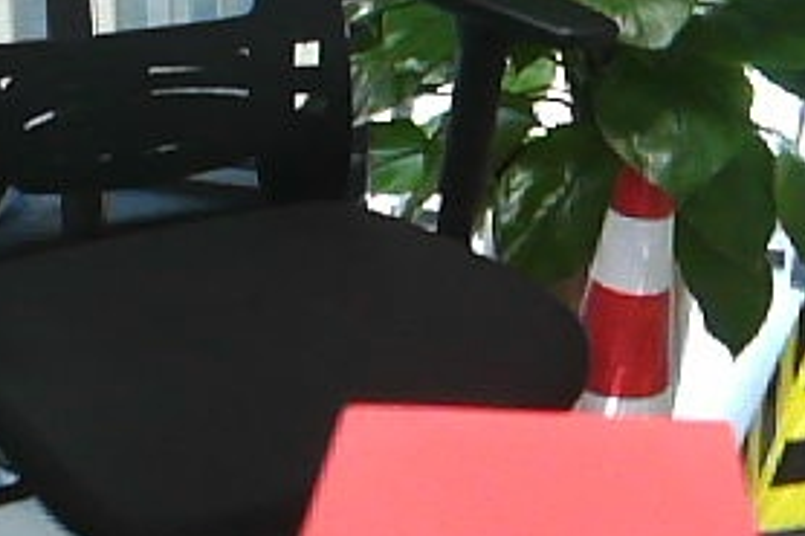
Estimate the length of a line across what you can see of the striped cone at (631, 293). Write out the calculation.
Physical span ~ 9.6 cm
Opposite edges: (589, 291), (670, 295)
Span in the image = sqrt((670 - 589)**2 + (295 - 291)**2) = 81 px
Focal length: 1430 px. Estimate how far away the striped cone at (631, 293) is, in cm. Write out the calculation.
Depth = focal length * physical span / span in the image = 1430 * 9.6 / 81 = 169.5 cm
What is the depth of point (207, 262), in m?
1.411
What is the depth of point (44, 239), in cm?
144.4
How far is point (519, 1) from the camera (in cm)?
138.6
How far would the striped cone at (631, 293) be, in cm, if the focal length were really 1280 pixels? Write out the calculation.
Depth = focal length * physical span / span in the image = 1280 * 9.6 / 81 = 151.7 cm
